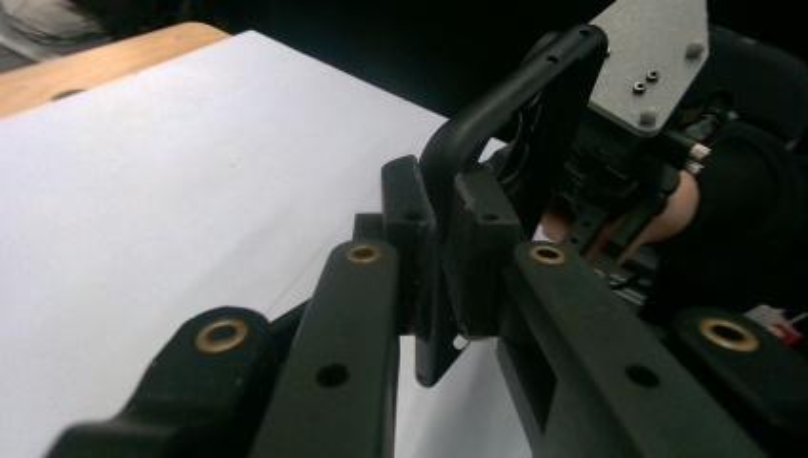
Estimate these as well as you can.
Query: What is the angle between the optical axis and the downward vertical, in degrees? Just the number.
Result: 46
